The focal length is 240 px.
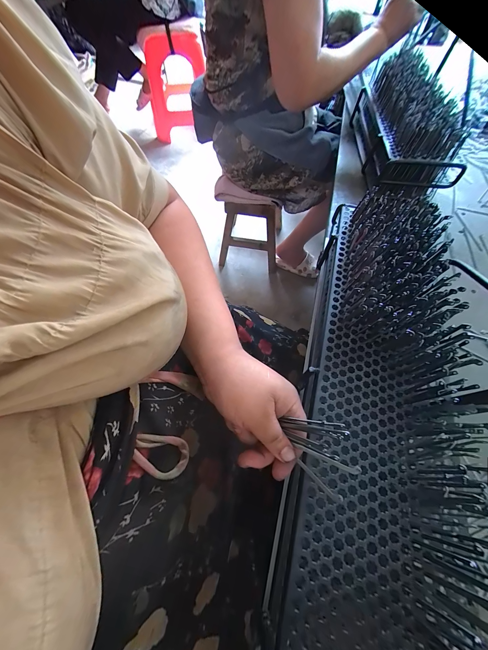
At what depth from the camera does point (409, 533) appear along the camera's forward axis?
20.2 centimetres

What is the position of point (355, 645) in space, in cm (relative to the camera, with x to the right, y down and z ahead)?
(7.9, 22.8, 17.0)

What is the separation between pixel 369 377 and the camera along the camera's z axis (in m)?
0.268

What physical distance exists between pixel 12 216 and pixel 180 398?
0.596 ft

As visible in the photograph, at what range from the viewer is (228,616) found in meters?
0.284

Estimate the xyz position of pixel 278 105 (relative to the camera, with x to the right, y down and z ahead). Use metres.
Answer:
(0.084, -0.543, 0.593)

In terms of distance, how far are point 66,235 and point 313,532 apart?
27.9cm

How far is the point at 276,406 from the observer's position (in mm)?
216

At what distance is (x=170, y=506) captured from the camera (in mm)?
207

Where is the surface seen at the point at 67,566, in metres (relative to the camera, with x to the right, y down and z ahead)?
(-0.099, 0.135, 0.134)

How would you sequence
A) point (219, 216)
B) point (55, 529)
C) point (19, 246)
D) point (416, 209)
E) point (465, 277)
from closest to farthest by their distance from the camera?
point (19, 246) < point (55, 529) < point (416, 209) < point (465, 277) < point (219, 216)

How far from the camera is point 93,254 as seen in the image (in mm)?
136

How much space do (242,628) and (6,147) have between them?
19.06 inches

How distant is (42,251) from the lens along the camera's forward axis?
11.9 cm

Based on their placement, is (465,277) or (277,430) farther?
(465,277)

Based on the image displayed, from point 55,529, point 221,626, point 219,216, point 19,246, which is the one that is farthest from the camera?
point 219,216

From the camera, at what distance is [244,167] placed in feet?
2.268

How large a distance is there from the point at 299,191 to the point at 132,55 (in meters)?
1.302

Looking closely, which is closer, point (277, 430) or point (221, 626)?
point (277, 430)

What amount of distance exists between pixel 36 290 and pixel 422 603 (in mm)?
330

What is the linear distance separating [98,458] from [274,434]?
0.137 m

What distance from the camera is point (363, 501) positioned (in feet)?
0.698
